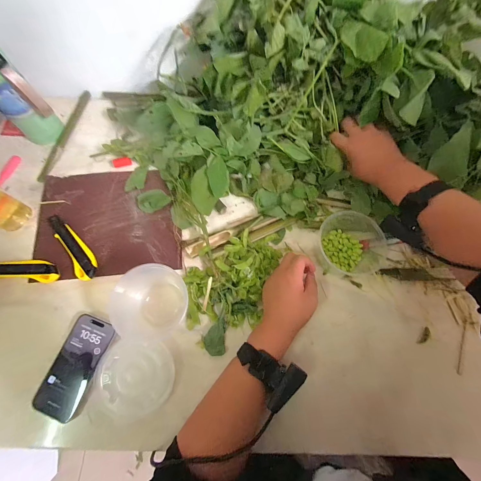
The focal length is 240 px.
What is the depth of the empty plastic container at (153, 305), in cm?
37.8
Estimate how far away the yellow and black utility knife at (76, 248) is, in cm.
43.4
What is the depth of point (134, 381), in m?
0.359
